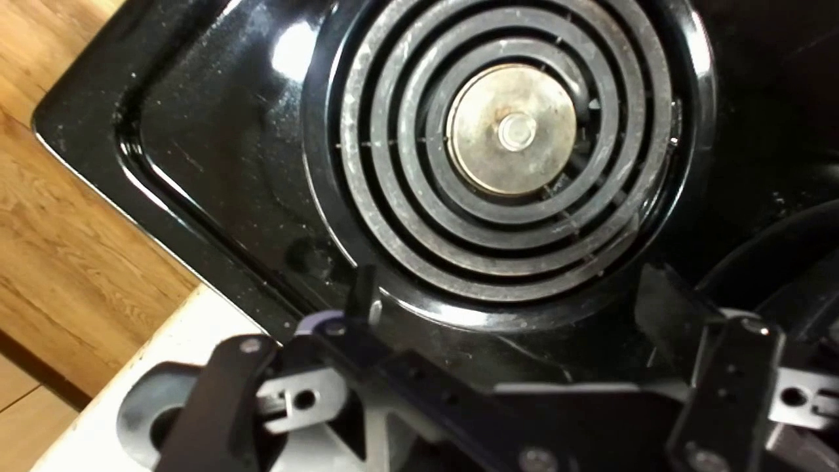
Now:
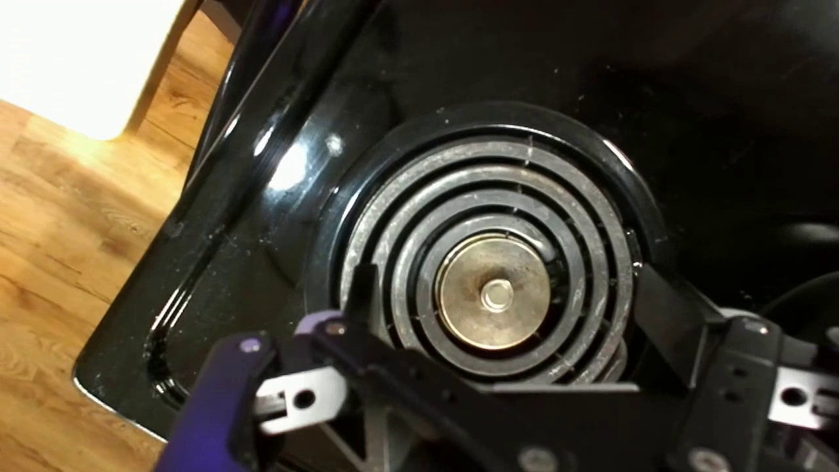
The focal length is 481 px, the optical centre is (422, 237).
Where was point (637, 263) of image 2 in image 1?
[674, 140]
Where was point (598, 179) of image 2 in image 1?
[658, 27]
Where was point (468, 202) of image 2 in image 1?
[508, 18]
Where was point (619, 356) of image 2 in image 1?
[629, 229]
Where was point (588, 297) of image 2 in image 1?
[613, 159]
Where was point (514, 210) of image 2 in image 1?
[557, 40]
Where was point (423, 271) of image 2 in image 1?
[440, 88]
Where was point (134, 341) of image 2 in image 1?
[105, 97]
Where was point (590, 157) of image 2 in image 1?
[655, 1]
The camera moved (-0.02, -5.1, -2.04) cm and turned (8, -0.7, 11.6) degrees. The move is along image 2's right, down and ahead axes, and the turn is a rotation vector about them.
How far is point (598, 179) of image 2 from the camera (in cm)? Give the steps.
In image 1: (658, 27)
Lens distortion: small
Corrected for the turn = (658, 27) rotated by (-8, 0.7, -11.6) degrees = (614, 61)
Shift in y = 61 - 179 = -118 px
Pixels from centre = 61 - 237 = -176 px
Depth = (focal length * move down - pixels from centre * move ahead) / shift = (481 * (-5.1) - (-176) * (-2.04)) / (-118) = (-2453.1 - 359.04) / (-118) = -2812.14 / (-118) = 23.8 cm
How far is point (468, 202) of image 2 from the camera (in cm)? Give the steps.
In image 1: (508, 18)
Lens distortion: small
Corrected for the turn = (508, 18) rotated by (-8, 0.7, -11.6) degrees = (472, 82)
Shift in y = 82 - 202 = -120 px
Pixels from centre = 82 - 237 = -155 px
Depth = (focal length * move down - pixels from centre * move ahead) / shift = (481 * (-5.1) - (-155) * (-2.04)) / (-120) = (-2453.1 - 316.2) / (-120) = -2769.3 / (-120) = 23.1 cm
